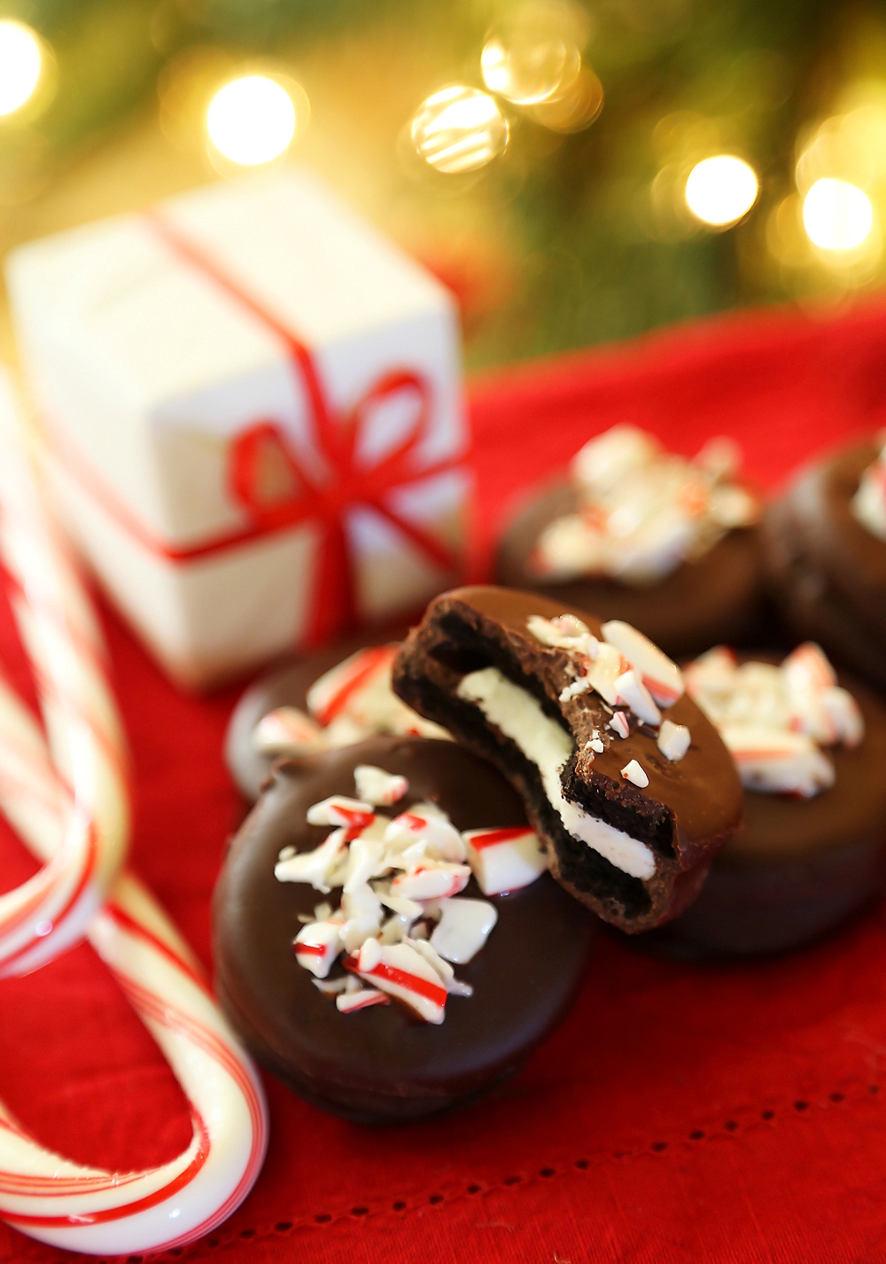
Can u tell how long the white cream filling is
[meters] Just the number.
0.036

